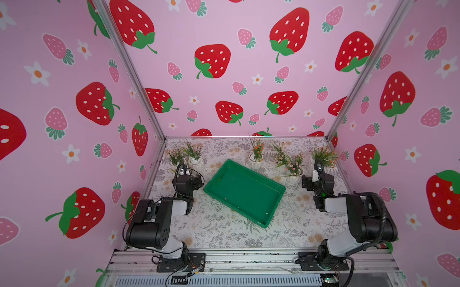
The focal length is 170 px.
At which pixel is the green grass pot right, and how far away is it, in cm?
(326, 157), 96.2 cm
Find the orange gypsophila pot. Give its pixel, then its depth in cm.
(255, 157), 104.3 cm
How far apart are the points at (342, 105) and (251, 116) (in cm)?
56.1
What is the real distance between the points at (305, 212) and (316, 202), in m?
0.177
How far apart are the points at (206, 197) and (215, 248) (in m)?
0.258
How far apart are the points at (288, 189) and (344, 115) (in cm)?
59.5
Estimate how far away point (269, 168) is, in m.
1.068
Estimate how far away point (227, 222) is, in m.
0.868
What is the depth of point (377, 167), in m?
0.840
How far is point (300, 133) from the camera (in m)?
1.262
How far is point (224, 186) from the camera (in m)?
0.989
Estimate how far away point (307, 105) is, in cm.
108.0
